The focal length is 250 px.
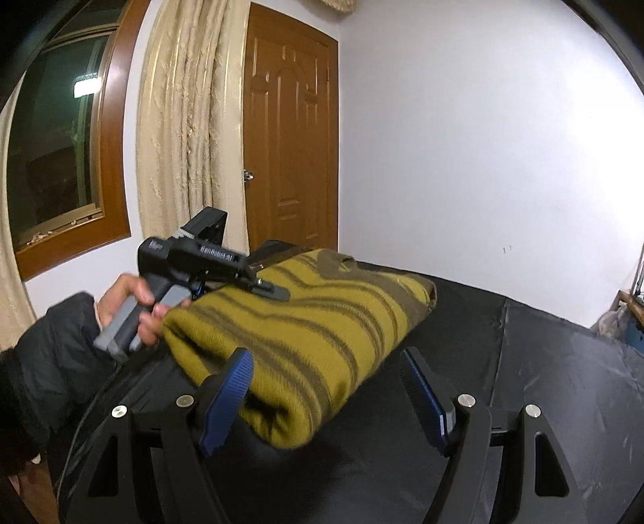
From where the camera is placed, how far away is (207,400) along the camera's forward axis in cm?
6.5

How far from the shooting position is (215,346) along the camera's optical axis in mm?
142

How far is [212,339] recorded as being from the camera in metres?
0.14

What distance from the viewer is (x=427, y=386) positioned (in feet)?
0.24

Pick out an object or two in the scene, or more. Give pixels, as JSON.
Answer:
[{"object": "folded sweater", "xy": [305, 338]}]

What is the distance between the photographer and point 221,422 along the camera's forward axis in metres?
0.07

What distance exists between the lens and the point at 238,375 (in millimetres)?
87

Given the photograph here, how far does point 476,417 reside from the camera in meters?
0.05

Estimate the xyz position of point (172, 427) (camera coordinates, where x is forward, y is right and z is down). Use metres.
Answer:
(0.051, -0.043, 0.043)

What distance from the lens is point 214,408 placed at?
0.06 meters

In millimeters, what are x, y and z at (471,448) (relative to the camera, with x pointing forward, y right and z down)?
(44, 38, 45)
